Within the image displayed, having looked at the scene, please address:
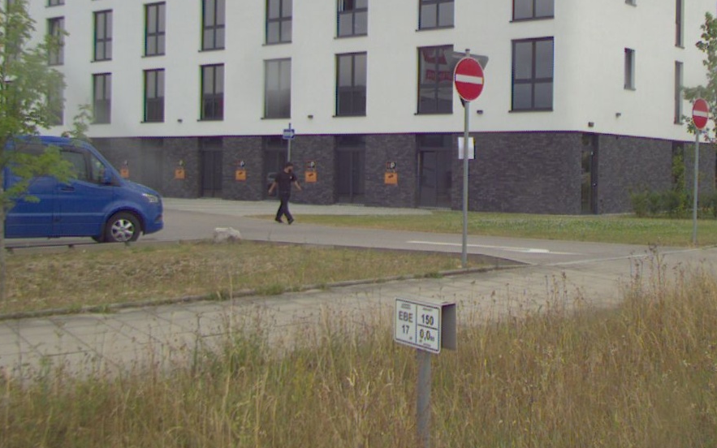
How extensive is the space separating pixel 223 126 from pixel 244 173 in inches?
98.4

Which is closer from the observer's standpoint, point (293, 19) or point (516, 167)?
point (516, 167)

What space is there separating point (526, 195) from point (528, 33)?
5.59 metres

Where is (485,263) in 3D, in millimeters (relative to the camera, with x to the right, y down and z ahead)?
(1869, 557, 11751)

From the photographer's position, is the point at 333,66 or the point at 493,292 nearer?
the point at 493,292

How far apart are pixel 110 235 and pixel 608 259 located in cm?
1050

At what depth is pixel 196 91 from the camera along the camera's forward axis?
38.5 m

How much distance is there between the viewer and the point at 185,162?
39148mm

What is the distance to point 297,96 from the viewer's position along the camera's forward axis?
34813 millimetres

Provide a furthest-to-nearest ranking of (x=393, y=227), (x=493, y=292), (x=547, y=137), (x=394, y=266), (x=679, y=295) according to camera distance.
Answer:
(x=547, y=137), (x=393, y=227), (x=394, y=266), (x=493, y=292), (x=679, y=295)

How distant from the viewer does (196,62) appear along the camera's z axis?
38428mm

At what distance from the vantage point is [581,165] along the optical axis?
27.7m

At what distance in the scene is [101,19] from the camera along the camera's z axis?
42925 mm

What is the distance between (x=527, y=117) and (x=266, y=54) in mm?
13054

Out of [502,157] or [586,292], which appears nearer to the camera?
[586,292]

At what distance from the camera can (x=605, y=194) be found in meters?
29.0

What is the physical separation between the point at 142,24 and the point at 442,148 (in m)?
18.5

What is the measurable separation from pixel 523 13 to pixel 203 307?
23.4 m

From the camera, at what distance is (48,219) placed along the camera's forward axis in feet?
54.8

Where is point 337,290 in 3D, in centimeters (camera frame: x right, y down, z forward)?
(-22, 70, 899)

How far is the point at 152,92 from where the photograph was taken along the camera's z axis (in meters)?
41.1

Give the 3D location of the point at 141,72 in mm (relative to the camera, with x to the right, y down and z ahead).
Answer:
(-10778, -7308, 40944)

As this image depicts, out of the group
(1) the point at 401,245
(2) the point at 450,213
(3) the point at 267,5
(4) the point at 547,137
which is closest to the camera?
(1) the point at 401,245
